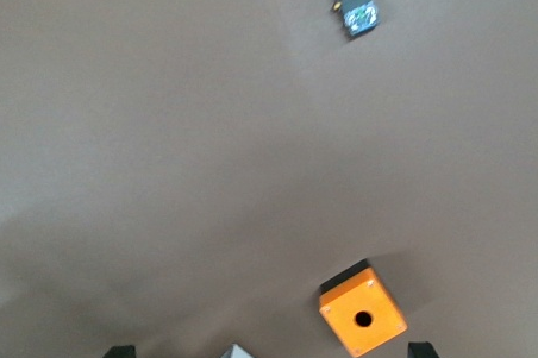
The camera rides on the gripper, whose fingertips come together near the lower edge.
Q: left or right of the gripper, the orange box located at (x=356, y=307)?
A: Right
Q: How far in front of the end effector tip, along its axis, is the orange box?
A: 34.8 cm
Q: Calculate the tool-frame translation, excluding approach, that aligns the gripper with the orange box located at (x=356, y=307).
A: 7.5 cm right and 12.1 cm down
